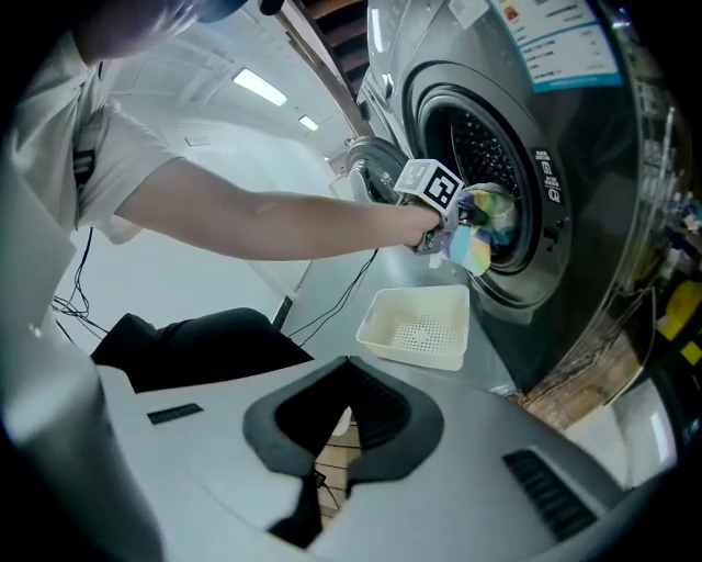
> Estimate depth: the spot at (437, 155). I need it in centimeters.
35.8 cm or so.
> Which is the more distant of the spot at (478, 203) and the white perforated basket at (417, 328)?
Looks like the white perforated basket at (417, 328).
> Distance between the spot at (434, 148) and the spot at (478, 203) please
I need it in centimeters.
Approximately 21.0 cm.
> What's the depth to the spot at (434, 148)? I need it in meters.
Somewhere near 0.342 m.
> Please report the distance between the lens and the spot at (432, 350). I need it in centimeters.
53.7 cm from the camera.
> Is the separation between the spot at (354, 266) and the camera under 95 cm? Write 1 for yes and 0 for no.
0
